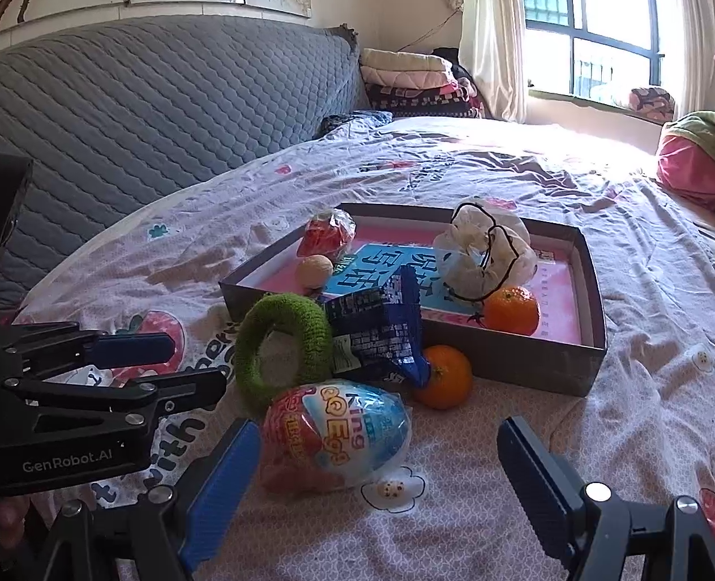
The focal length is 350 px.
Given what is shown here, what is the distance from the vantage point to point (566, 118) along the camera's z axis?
2.158 metres

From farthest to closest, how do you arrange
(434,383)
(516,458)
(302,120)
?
(302,120), (434,383), (516,458)

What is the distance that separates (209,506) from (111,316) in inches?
13.16

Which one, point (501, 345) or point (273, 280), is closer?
point (501, 345)

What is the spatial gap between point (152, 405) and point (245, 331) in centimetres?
10.5

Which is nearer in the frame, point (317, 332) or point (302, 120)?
point (317, 332)

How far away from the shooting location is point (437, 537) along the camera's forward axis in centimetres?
12.7

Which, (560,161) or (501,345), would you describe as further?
(560,161)

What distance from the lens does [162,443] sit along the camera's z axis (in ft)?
0.613

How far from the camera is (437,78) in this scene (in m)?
1.658

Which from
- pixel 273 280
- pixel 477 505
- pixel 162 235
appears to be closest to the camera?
pixel 477 505

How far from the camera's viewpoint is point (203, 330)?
0.280 meters

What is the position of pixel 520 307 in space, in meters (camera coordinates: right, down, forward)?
(0.106, 0.010, 0.210)

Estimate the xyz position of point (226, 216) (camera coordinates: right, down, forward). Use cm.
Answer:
(-21.2, -12.3, 53.0)

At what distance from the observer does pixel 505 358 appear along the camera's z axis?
0.640ft

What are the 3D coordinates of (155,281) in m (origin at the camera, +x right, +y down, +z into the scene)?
(-0.259, -0.017, 0.395)

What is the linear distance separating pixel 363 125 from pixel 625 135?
7.896ft

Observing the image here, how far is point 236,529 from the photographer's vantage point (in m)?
0.136

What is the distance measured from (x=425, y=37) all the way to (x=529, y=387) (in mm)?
2917

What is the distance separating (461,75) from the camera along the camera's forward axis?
1865 mm

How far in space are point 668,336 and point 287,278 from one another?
36.4 centimetres

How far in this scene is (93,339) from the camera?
0.154m

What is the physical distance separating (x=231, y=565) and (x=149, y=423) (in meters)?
0.083
